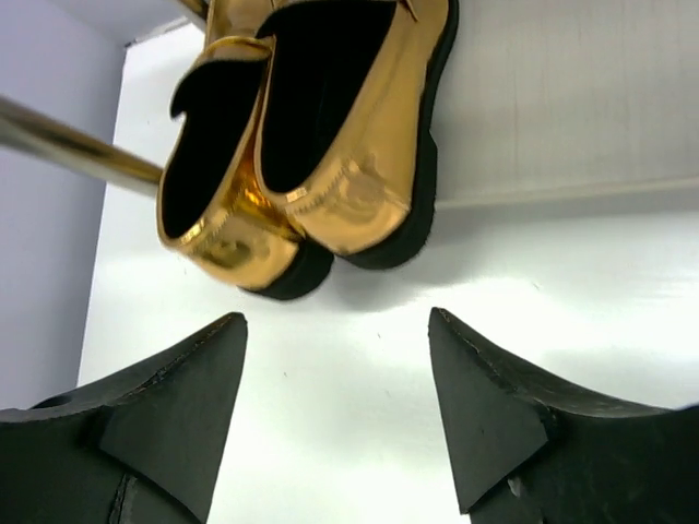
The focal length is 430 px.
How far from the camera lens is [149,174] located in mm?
292

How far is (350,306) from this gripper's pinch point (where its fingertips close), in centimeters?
20.2

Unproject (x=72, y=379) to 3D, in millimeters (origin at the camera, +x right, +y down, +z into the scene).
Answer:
(-346, 142, 530)

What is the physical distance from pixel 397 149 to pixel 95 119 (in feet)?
1.711

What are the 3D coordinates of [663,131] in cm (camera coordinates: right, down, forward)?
(15.6, -6.7, 21.4)

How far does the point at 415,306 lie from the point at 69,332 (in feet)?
1.468

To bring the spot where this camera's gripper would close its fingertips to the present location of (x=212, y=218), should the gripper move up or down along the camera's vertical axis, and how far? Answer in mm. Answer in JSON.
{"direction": "up", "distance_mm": 42}

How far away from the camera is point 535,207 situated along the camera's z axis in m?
0.296

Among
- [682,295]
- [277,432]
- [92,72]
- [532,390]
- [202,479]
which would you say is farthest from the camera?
[92,72]

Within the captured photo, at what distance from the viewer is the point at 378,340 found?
33.4cm

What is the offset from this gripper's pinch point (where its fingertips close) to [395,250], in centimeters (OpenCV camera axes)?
(3.0, -2.7, 9.2)

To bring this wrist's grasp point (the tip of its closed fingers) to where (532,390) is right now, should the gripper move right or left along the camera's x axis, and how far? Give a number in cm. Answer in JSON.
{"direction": "right", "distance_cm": 3.8}

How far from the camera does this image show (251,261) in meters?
0.239

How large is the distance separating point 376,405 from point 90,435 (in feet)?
0.926

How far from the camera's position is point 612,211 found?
27.3 cm

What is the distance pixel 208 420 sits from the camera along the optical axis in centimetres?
10.9

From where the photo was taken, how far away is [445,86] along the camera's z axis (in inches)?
10.90

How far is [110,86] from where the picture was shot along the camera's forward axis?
581mm

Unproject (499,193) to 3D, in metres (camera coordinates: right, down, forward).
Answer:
(0.085, -0.041, 0.247)

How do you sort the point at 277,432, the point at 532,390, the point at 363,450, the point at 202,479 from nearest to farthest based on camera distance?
the point at 532,390
the point at 202,479
the point at 363,450
the point at 277,432

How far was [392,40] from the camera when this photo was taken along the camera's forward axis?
0.203 meters

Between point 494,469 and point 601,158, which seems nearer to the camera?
point 494,469

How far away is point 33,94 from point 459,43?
0.501 meters

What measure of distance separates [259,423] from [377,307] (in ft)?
0.484

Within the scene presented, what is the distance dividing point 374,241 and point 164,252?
323mm

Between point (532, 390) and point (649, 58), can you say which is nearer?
point (532, 390)

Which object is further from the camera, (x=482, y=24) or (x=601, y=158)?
(x=482, y=24)
